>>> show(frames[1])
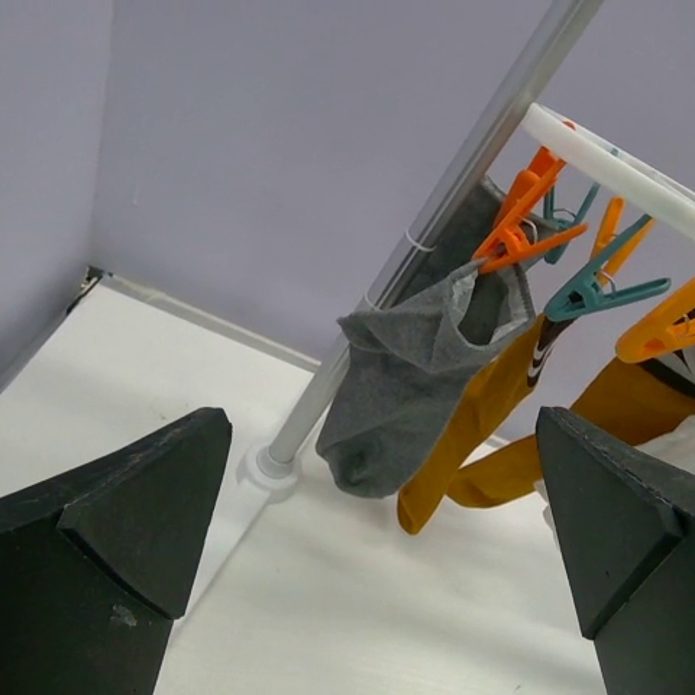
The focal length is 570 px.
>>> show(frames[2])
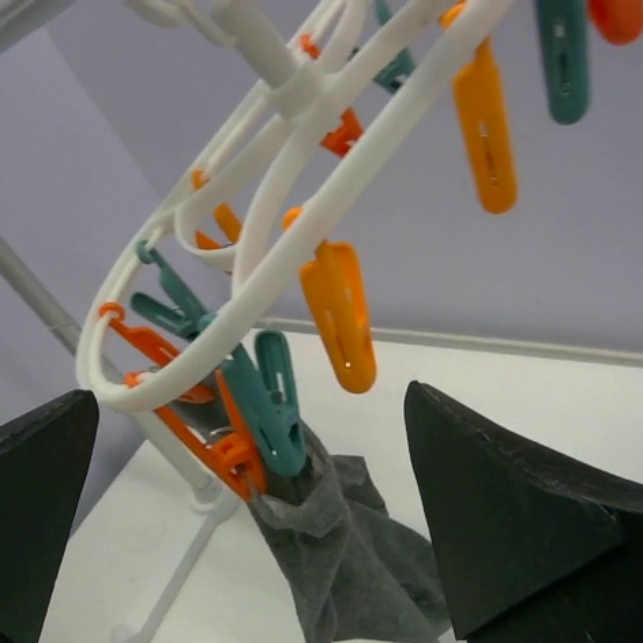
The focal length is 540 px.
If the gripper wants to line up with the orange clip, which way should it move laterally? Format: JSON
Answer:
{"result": "right"}
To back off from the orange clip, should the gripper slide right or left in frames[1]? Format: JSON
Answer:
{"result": "left"}
